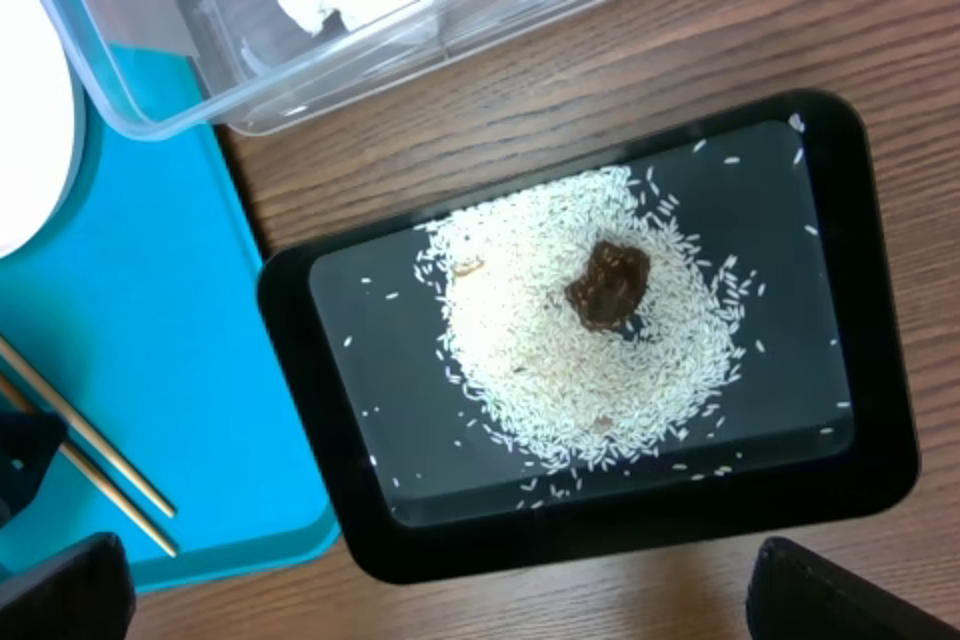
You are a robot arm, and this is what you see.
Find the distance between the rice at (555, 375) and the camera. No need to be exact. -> Looks like 33 centimeters.
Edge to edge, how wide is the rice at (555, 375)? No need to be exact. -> Something like 13 centimeters.
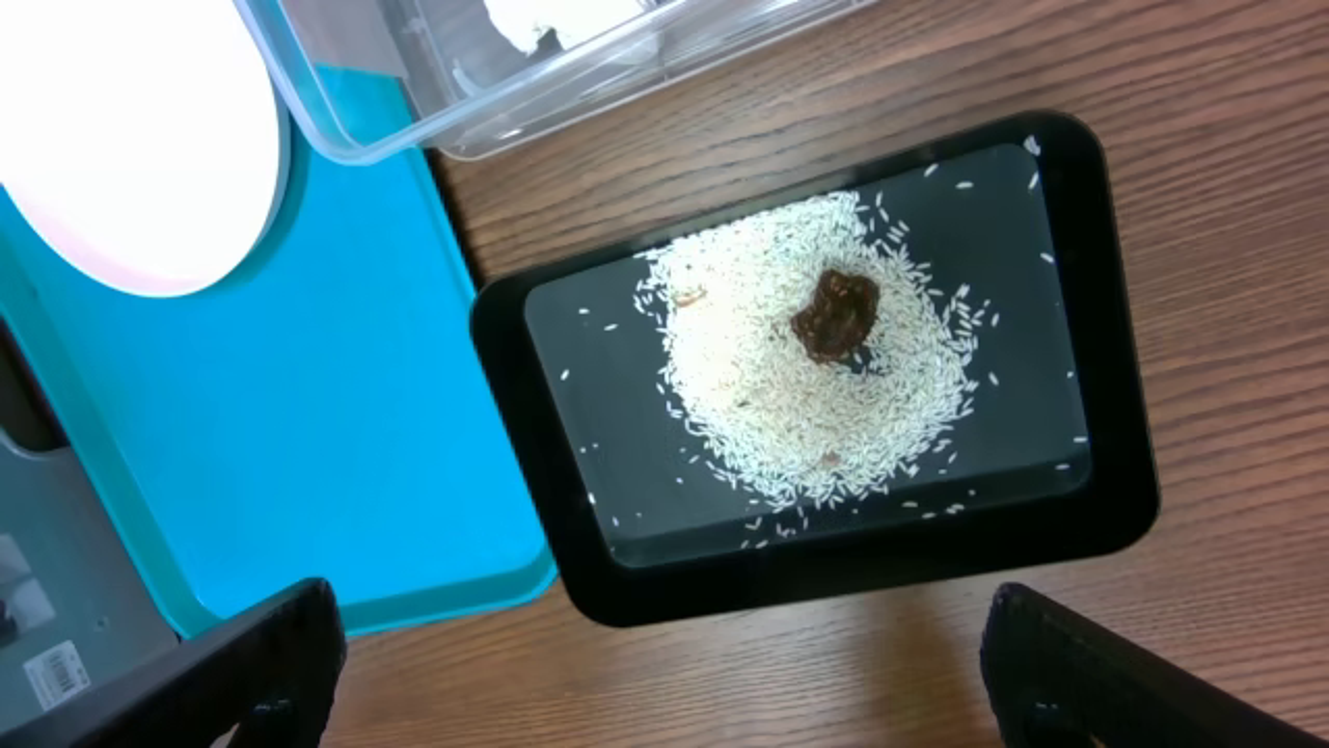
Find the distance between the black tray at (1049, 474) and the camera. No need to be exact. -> Looks like 32 centimeters.
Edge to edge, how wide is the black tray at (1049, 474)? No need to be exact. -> Something like 19 centimeters.
